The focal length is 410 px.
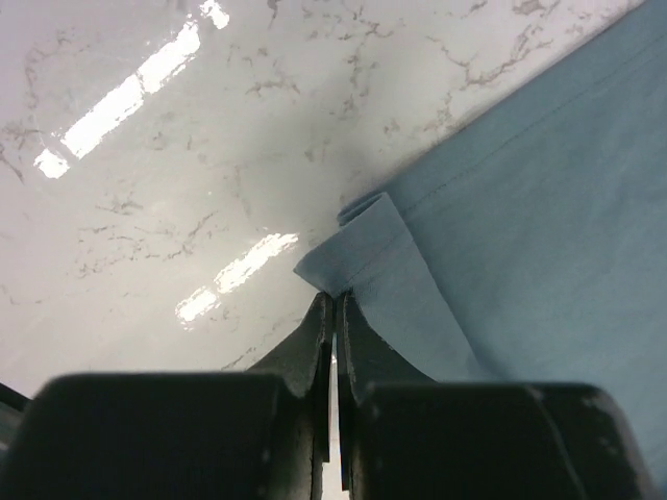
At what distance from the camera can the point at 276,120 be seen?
15.7cm

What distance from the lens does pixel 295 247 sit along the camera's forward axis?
18.2 cm

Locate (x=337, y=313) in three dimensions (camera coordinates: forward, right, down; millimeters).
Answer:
(121, -1, 18)

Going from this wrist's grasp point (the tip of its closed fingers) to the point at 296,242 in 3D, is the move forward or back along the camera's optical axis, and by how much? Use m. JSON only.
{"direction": "forward", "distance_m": 0.032}

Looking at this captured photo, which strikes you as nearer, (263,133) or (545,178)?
(263,133)

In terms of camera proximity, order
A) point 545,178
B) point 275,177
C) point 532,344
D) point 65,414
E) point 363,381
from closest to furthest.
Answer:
point 65,414
point 363,381
point 275,177
point 545,178
point 532,344

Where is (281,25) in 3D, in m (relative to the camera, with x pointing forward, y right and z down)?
(0.144, -0.020, -0.080)

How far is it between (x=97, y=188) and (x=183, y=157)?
35 millimetres

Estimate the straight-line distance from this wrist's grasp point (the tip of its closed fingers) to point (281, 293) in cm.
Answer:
4.9

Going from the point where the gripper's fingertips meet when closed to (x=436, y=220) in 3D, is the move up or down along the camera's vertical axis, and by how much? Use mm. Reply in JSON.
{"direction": "up", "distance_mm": 33}

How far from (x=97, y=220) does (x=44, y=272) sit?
3.3 centimetres

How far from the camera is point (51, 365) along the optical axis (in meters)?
0.184

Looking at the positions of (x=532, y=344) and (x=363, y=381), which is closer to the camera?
(x=363, y=381)

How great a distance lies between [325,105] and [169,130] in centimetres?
6.0

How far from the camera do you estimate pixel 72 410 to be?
0.032 m

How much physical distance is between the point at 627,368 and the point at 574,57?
0.197m

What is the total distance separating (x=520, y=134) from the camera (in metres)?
0.180

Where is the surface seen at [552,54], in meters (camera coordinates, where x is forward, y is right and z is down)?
(0.168, 0.089, -0.082)

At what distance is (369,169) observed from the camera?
0.567 ft

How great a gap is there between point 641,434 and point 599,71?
262mm

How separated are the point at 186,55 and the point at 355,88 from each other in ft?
0.205

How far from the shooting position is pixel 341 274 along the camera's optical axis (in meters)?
0.163

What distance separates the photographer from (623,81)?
0.586ft

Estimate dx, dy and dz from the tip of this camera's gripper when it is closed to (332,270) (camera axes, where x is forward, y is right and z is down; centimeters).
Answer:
(1.3, -0.1, -1.1)

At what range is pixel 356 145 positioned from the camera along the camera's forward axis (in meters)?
0.168

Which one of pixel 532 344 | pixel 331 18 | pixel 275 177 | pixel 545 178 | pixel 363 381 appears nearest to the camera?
pixel 363 381
